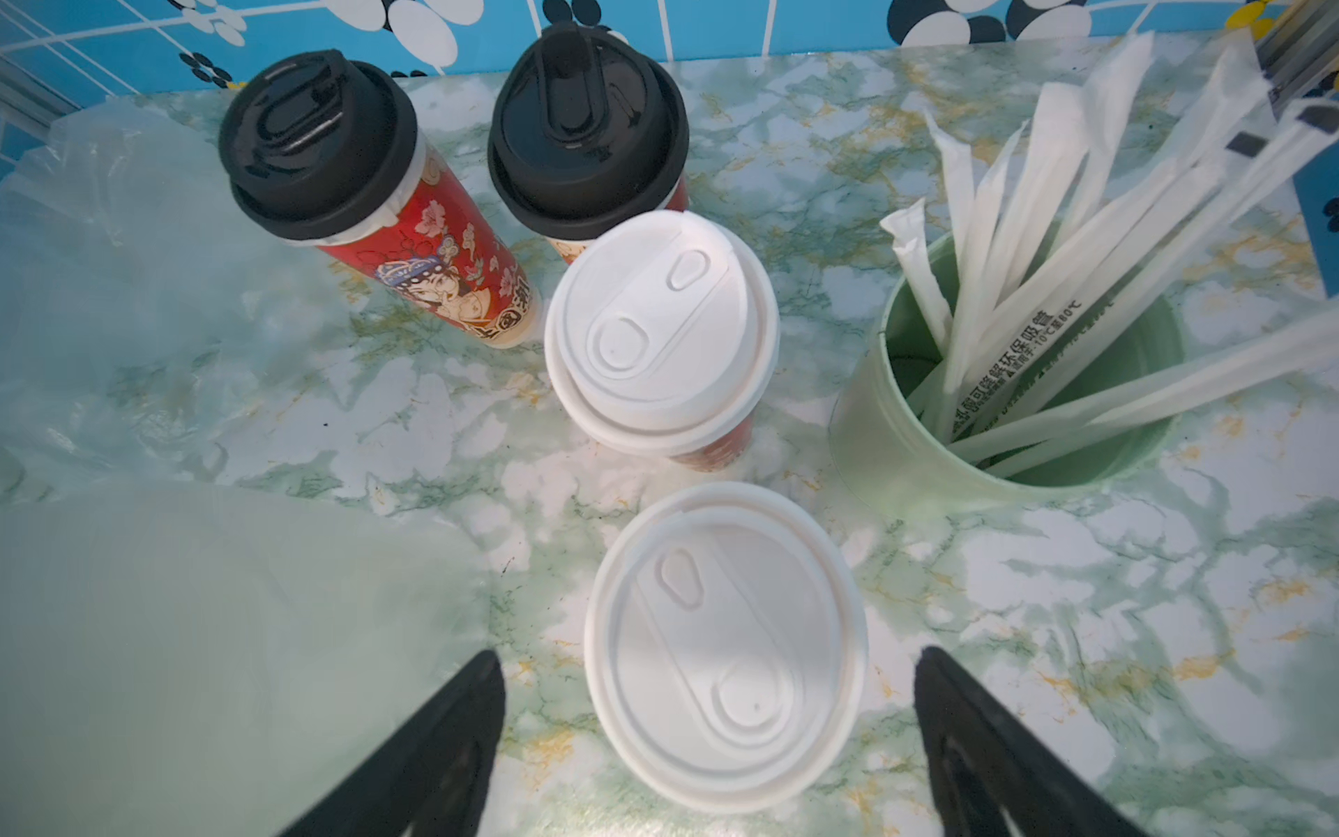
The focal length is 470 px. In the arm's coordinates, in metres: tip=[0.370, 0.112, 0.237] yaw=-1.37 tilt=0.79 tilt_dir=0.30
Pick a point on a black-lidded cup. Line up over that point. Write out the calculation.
Black-lidded cup: pixel (588, 137)
Going straight down, the gripper lands at: (711, 646)
Gap right in the image ≈ -0.050 m
Gap up in the image ≈ 0.175 m
Image right, in the arm's axes = (cos(yaw), sin(yaw)) = (cos(-1.37), sin(-1.37)) = (0.199, -0.980)
Image up, in the arm's axes = (-sin(yaw), cos(yaw)) = (0.980, 0.199)
Move = gap right × image right + gap up × image up = -0.050 × (0.199, -0.980) + 0.175 × (0.980, 0.199) = (0.162, 0.084) m
Target = tip + move = (0.370, 0.112) + (0.162, 0.084) = (0.532, 0.196) m
Length of the move = √(0.162² + 0.084²) = 0.182 m
Lined up before moving (within 0.02 m)? 0.182 ≥ 0.02, so no
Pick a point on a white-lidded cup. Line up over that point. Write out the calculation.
White-lidded cup: pixel (662, 326)
Going straight down, the gripper lands at: (711, 646)
Gap right in the image ≈ -0.017 m
Gap up in the image ≈ 0.096 m
Image right, in the arm's axes = (cos(yaw), sin(yaw)) = (cos(-1.37), sin(-1.37)) = (0.199, -0.980)
Image up, in the arm's axes = (-sin(yaw), cos(yaw)) = (0.980, 0.199)
Move = gap right × image right + gap up × image up = -0.017 × (0.199, -0.980) + 0.096 × (0.980, 0.199) = (0.091, 0.036) m
Target = tip + move = (0.370, 0.112) + (0.091, 0.036) = (0.461, 0.148) m
Length of the move = √(0.091² + 0.036²) = 0.098 m
Lined up before moving (within 0.02 m)? 0.098 ≥ 0.02, so no
